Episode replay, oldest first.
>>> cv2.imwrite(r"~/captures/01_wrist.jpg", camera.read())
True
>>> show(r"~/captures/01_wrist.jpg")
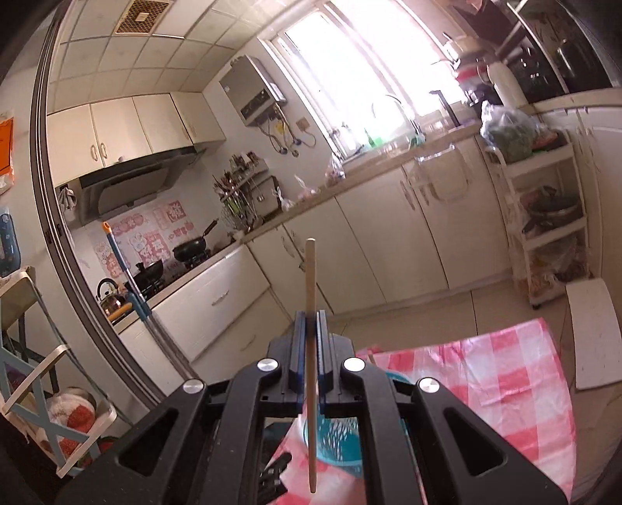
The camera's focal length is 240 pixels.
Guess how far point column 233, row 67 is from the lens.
132.9 centimetres
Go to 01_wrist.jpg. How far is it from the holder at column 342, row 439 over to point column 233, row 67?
214.2 centimetres
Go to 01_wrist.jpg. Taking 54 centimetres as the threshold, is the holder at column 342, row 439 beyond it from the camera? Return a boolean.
false
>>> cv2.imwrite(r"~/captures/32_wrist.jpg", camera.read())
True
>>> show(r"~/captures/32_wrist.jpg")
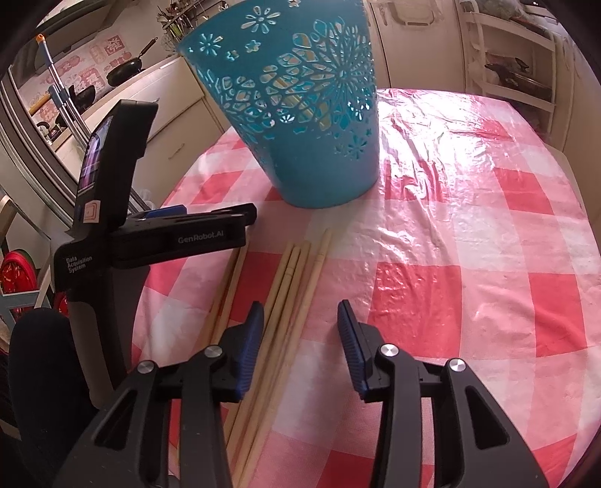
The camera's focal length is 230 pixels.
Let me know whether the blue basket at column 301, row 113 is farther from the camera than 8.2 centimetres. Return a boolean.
true
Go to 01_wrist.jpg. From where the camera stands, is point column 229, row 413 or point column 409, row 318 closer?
point column 229, row 413
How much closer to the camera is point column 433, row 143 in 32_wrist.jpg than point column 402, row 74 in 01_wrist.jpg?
96.0 centimetres
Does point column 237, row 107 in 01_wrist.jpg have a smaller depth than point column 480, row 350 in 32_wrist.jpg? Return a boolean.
false
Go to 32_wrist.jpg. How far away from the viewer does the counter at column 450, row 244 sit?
12.8 centimetres
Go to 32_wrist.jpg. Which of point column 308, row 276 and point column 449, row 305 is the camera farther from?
point column 308, row 276
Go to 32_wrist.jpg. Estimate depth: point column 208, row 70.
9.5 centimetres
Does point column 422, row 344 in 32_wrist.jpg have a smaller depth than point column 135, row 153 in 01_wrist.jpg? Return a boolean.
true
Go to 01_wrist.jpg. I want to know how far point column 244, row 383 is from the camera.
6.9 centimetres
